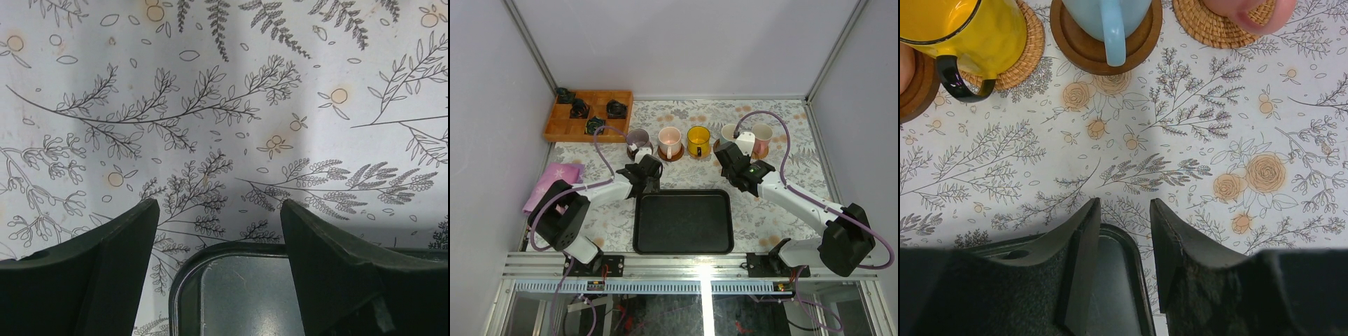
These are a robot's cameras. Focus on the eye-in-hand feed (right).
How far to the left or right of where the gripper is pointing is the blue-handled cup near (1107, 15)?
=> left: 0.5 inches
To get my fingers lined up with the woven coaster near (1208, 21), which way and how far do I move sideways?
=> right: 3.1 inches
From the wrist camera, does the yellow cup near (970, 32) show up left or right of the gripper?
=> left
